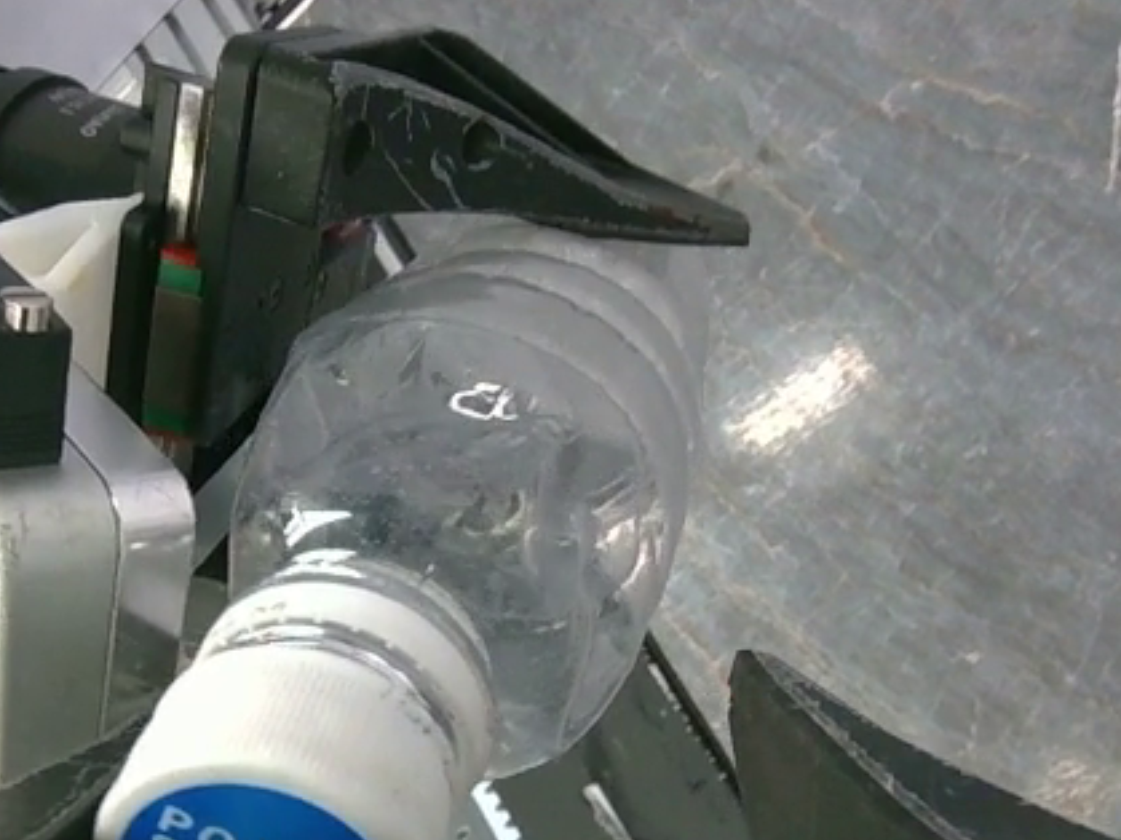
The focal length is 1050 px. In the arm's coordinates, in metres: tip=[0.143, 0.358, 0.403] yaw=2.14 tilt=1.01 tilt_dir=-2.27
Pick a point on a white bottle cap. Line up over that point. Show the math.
White bottle cap: at (292, 782)
Going straight down, the gripper lands at: (847, 624)
Error right in the picture ≈ 0.014 m (as if seen from straight overhead; perspective puts the point's pixel left of the landing spot)
Error up in the picture ≈ -0.006 m
Picture right, in the arm's axes = (cos(yaw), sin(yaw)) = (cos(2.14), sin(2.14)) = (-0.539, 0.842)
Picture up, in the arm's axes = (-sin(yaw), cos(yaw)) = (-0.842, -0.539)
Move = error right × picture right + error up × picture up = 0.014 × (-0.539, 0.842) + (-0.006) × (-0.842, -0.539) = (-0.002, 0.015) m
Goal = tip + move = (0.143, 0.358) + (-0.002, 0.015) = (0.141, 0.373) m
Distance to move = √((-0.002)² + 0.015²) = 0.015 m
Lined up before moving (within 0.02 m)? 0.015 < 0.02, so yes
